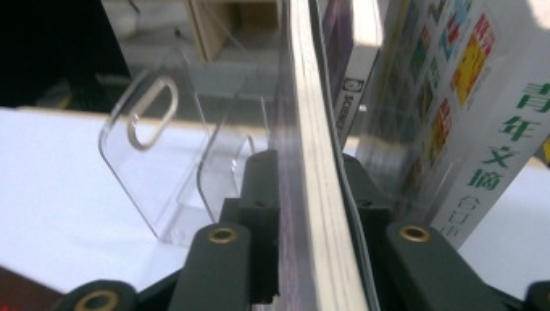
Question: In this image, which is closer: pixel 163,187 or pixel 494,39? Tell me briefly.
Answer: pixel 494,39

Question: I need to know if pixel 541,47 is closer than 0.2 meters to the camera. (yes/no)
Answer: yes

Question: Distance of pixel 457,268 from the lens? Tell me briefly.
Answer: 0.060 meters or so.

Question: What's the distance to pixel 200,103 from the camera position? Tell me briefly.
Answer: Somewhere near 0.395 meters.

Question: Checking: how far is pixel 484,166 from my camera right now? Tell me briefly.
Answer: Close to 0.115 meters.

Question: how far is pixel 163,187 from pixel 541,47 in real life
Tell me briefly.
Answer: I'd say 0.326 meters.

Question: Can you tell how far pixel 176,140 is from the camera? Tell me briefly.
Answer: 0.455 meters or so.

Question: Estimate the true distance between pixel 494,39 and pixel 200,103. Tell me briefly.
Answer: They're about 0.324 meters apart.

